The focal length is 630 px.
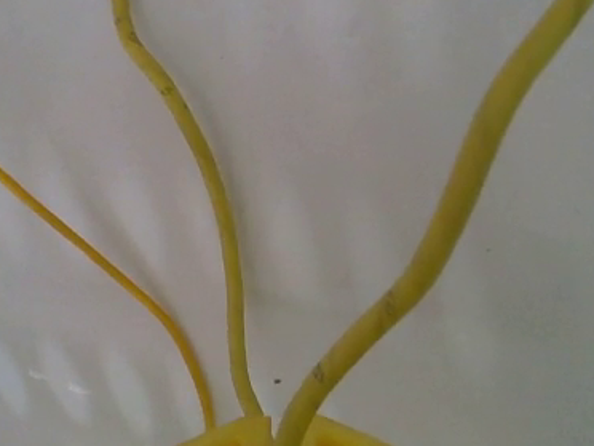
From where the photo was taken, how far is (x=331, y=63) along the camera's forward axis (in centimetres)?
10.4

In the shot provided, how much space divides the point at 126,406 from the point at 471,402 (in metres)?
0.068

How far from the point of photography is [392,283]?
0.365 ft

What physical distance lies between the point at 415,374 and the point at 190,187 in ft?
0.173

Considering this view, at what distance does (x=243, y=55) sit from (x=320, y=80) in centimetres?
1.4

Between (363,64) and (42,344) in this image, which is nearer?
(363,64)

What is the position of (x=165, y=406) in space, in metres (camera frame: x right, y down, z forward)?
(-0.027, 0.037, 0.126)

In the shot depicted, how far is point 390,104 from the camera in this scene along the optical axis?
10.4cm

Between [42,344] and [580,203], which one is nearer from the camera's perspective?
[580,203]

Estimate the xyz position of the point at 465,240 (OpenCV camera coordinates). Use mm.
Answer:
(28, 3, 107)

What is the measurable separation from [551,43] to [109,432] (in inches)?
4.36

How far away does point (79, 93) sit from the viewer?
11.3 cm

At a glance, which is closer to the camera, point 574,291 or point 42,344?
point 574,291

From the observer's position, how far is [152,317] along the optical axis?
12.1 cm

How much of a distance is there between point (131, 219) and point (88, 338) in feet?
0.090

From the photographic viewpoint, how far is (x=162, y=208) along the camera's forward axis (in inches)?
4.55

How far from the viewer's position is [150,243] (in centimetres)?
11.8

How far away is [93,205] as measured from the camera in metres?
0.118

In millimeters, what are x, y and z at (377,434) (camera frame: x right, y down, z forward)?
(15, 39, 118)

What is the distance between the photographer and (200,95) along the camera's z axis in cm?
10.9

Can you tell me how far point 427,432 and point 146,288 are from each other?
2.32 inches
